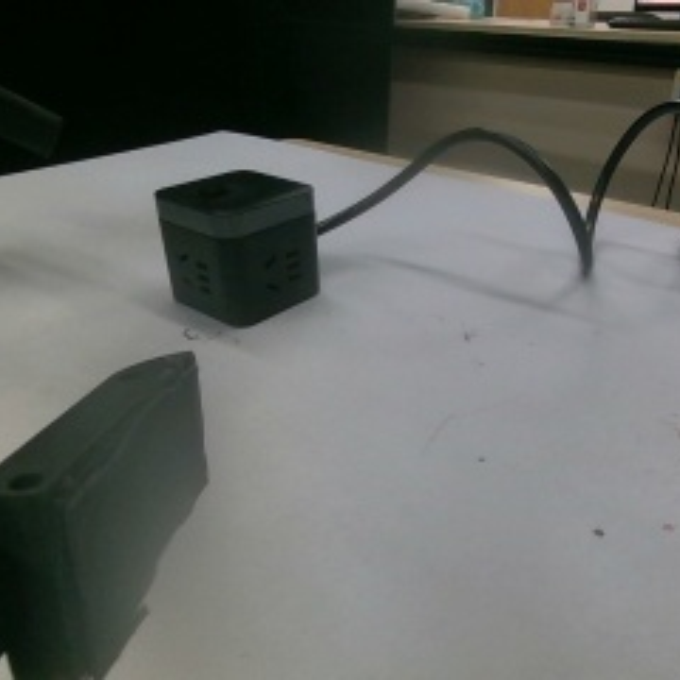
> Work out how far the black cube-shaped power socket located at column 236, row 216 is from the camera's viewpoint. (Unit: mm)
268 mm or so.
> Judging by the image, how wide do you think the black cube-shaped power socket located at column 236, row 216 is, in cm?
My estimate is 7 cm.
